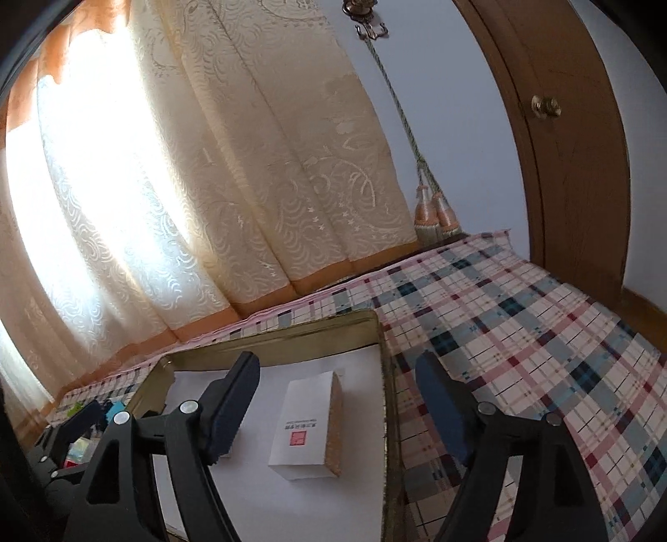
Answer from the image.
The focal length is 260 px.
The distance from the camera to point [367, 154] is 12.3 inches.
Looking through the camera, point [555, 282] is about 8.1 inches away.
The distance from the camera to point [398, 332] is 9.9 inches.
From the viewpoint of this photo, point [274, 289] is 15.3 inches away.
